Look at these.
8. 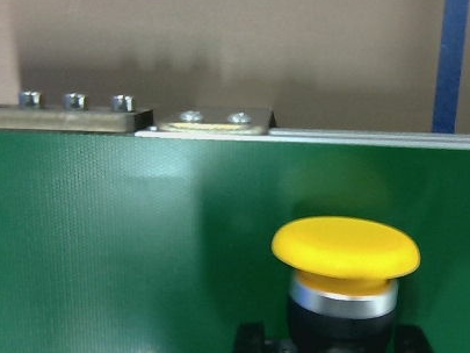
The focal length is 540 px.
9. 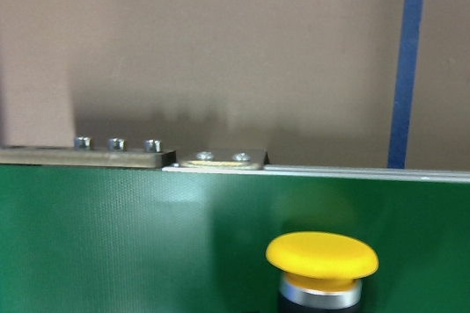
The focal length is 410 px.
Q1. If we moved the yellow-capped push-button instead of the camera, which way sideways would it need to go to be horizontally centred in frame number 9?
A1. Left

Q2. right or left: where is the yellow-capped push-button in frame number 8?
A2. Right

